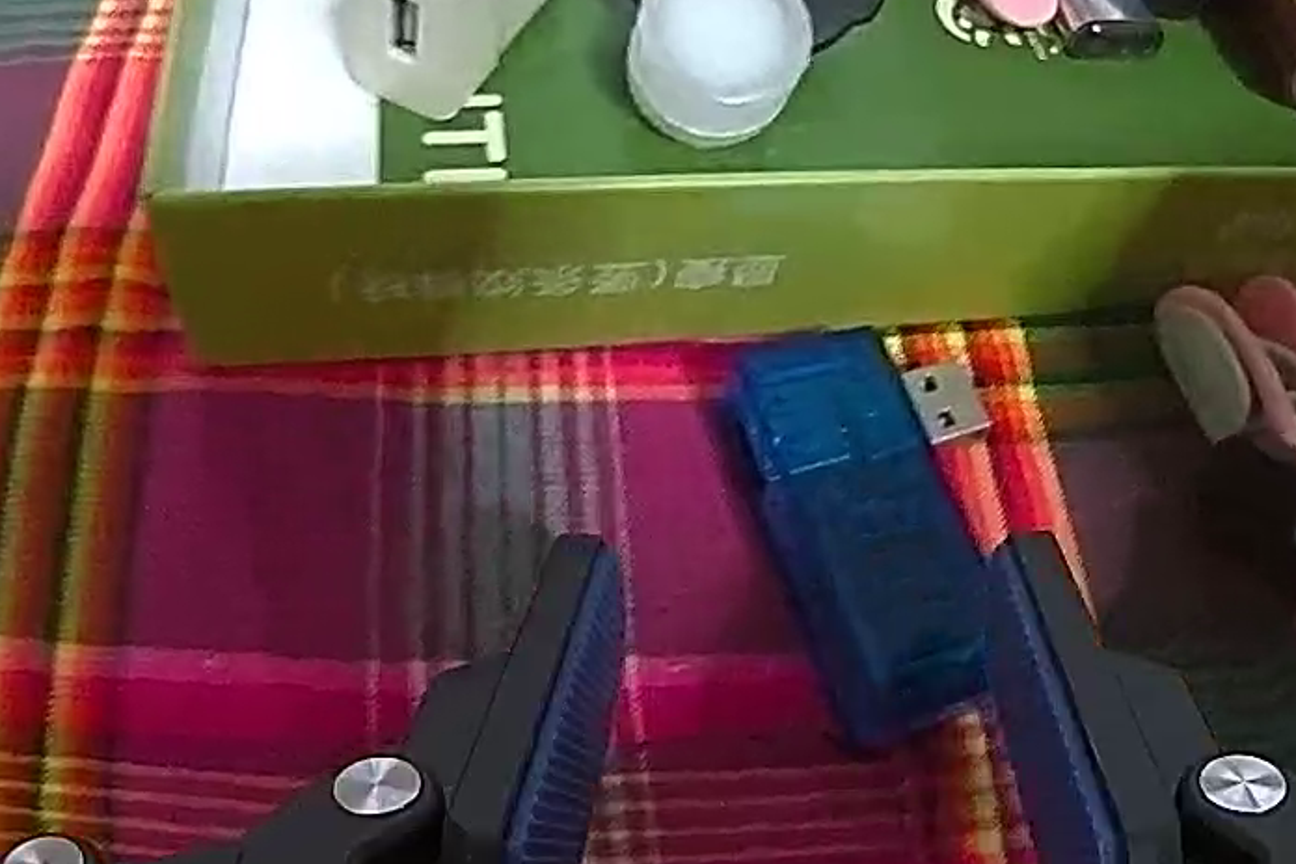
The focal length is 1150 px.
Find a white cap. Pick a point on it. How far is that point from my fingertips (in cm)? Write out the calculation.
Where the fingertips would meet: at (792, 569), depth ≈ 13.1 cm
White cap: at (717, 45), depth ≈ 17.0 cm
Ahead = object depth - fingertip depth = 17.0 - 13.1 = 3.9 cm
Right of the fingertips ≈ -1.1 cm
Down from the fingertips ≈ -6.8 cm
Total distance = √(ahead² + right² + down²) = √(3.9² + (-1.1)² + (-6.8)²) = 7.9 cm
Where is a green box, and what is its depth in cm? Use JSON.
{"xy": [611, 287], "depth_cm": 14.6}
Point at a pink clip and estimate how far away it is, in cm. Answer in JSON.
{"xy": [1282, 382], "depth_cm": 16.5}
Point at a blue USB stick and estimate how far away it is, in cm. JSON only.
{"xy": [864, 539], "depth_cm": 13.5}
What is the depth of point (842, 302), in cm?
16.1
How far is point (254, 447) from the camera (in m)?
0.138
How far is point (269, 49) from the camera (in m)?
0.177
